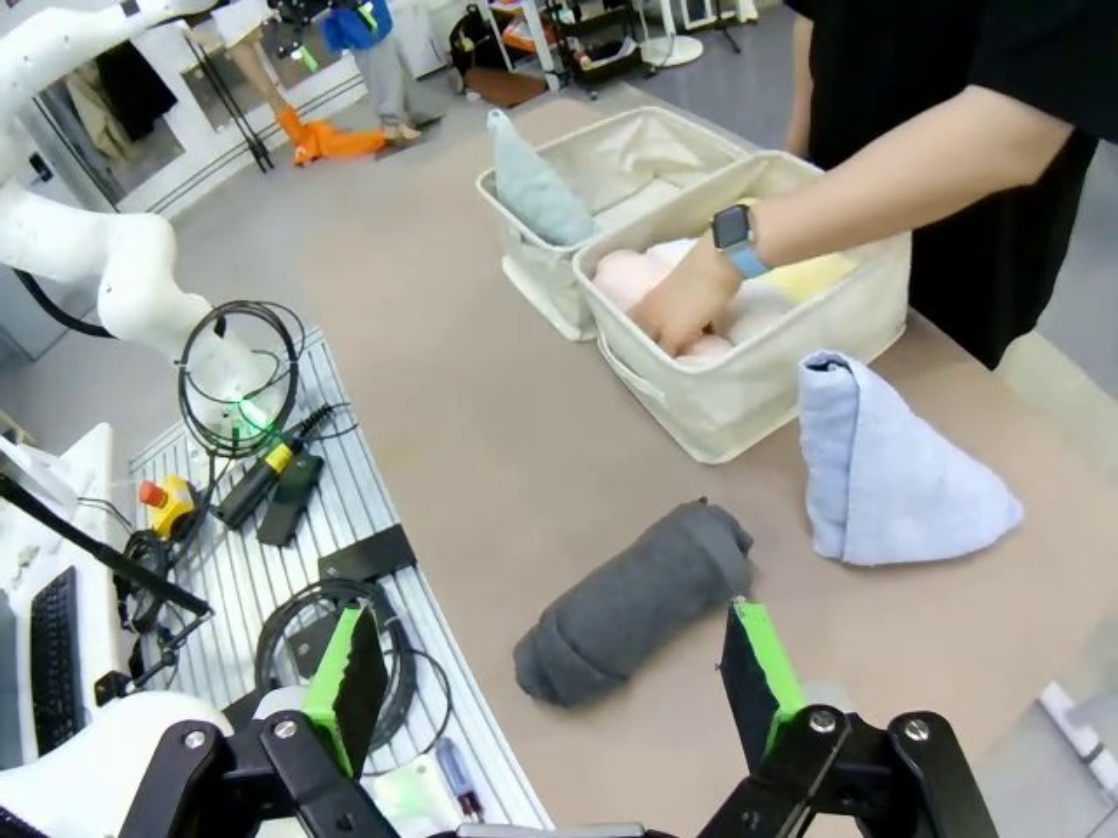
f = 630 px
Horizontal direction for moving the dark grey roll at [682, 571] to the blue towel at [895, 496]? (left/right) right
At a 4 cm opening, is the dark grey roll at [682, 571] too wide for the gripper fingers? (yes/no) yes
